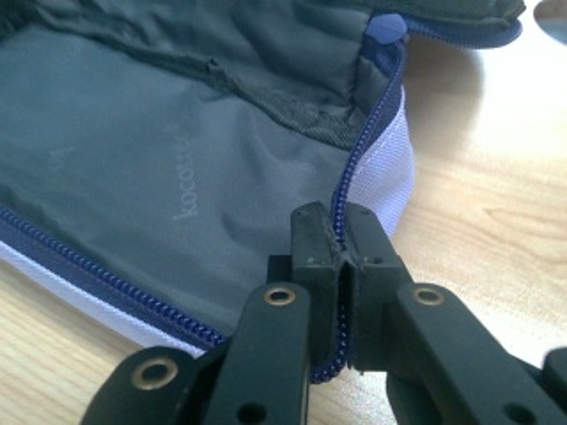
Which object, the surface at (310, 273) or the surface at (539, 23), has more distance to the camera?
Answer:
the surface at (539, 23)
Do you have the case in sight?
Answer:
yes
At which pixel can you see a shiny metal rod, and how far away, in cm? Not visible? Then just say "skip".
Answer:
skip
Tell me the distance between the camera and the surface at (29, 32). Measure in cm.
Answer:
19.1 cm
